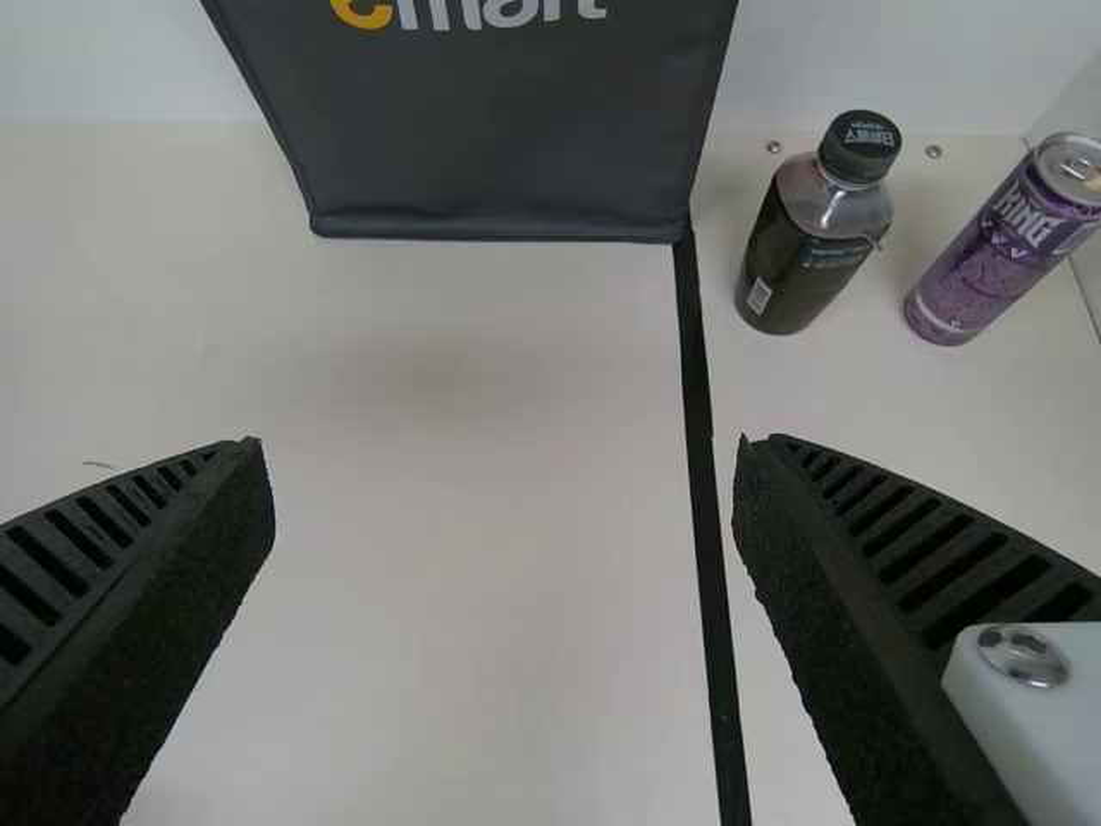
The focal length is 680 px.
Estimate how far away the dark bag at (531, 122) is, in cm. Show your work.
True size ≈ 29.4 cm
Endpoints: (267, 122), (706, 122)
Size in the image = 706 - 267 = 439 px
Depth = focal length × true size / size in the image = 680 × 29.4 / 439 = 45.5 cm
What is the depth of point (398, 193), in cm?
51.0
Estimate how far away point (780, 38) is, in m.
0.525
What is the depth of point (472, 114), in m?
0.441
